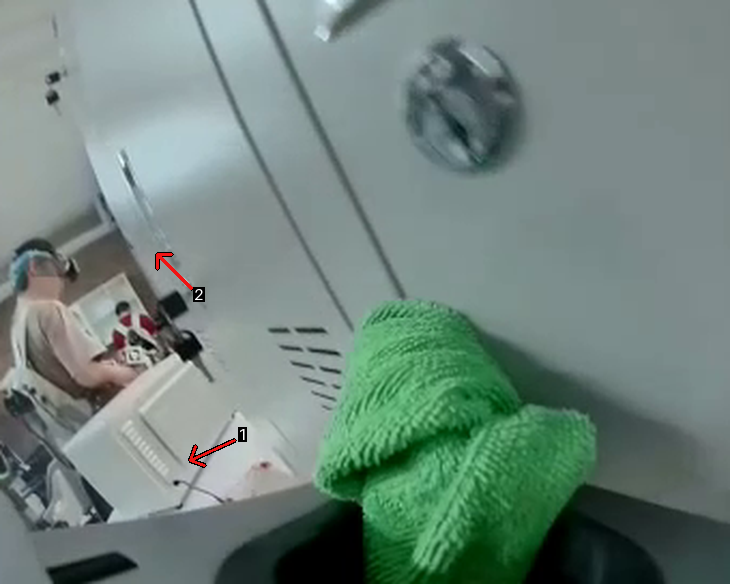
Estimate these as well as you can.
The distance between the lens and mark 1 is 81.2 centimetres.
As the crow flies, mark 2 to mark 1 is 73.9 centimetres.
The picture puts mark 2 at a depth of 32.7 centimetres.
